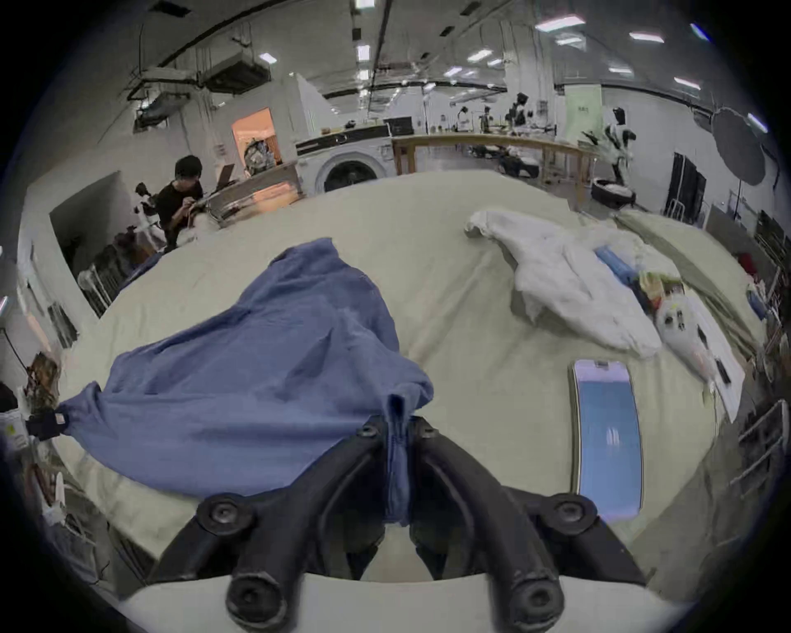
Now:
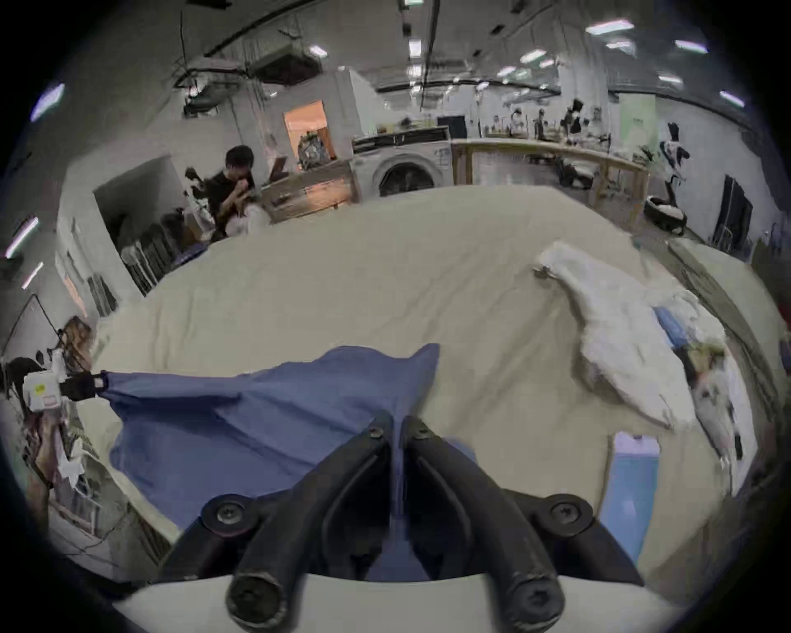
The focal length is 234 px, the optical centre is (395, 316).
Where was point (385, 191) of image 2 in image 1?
[329, 189]
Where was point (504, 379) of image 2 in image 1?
[439, 323]
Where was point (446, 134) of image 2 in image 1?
[388, 130]
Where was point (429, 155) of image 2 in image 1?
[372, 152]
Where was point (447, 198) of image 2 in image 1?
[386, 184]
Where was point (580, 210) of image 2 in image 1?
[513, 183]
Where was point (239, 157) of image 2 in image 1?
[188, 168]
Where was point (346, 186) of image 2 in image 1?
[292, 188]
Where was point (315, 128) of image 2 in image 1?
[263, 136]
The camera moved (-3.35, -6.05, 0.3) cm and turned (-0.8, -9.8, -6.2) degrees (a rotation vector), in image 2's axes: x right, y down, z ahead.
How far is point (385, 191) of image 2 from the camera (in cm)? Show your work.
Match in image 1: (329, 189)
Lens distortion: too large to triangulate
Estimated depth ≈ 141.5 cm
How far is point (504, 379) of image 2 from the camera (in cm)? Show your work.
Match in image 1: (439, 323)
Lens distortion: too large to triangulate
Estimated depth ≈ 24.5 cm
